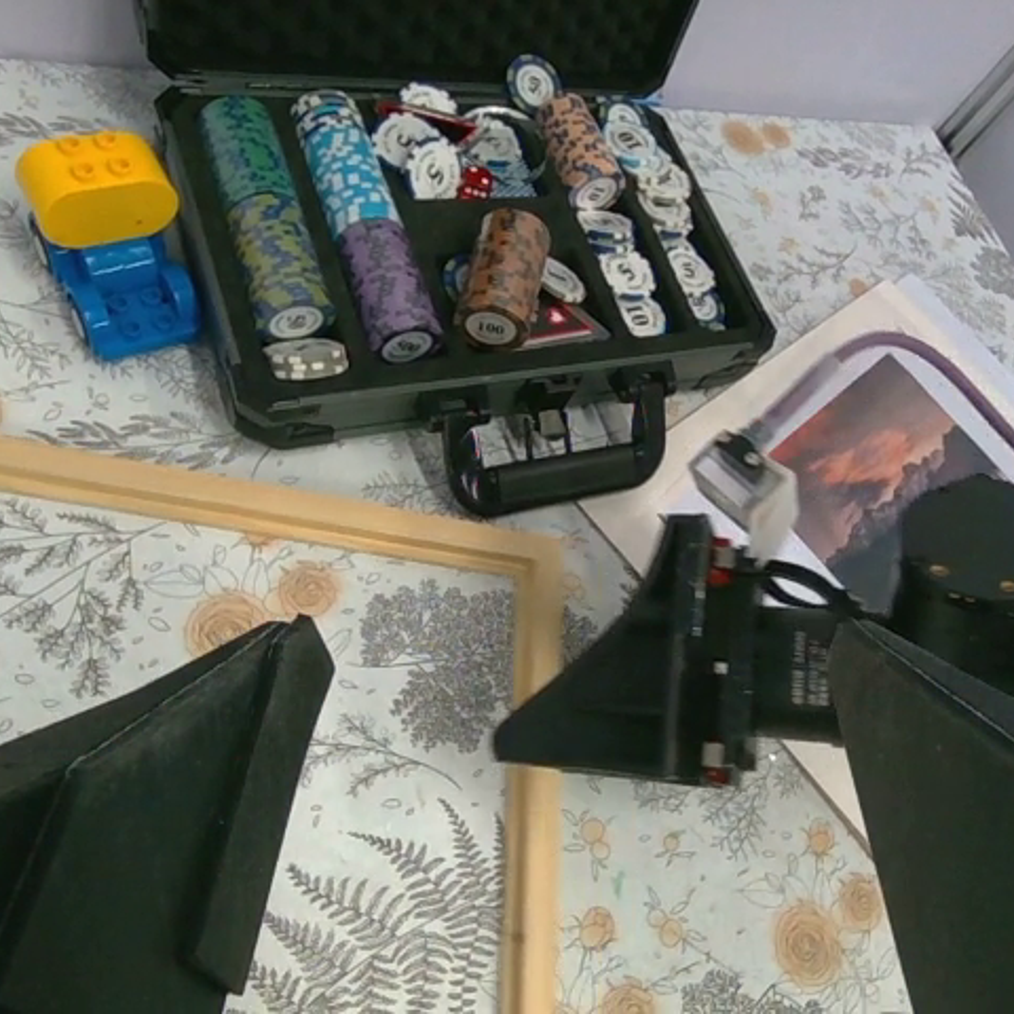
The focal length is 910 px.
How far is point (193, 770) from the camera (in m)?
0.102
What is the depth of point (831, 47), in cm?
75.1
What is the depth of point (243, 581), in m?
0.435
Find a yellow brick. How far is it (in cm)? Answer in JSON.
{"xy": [98, 191], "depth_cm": 41.5}
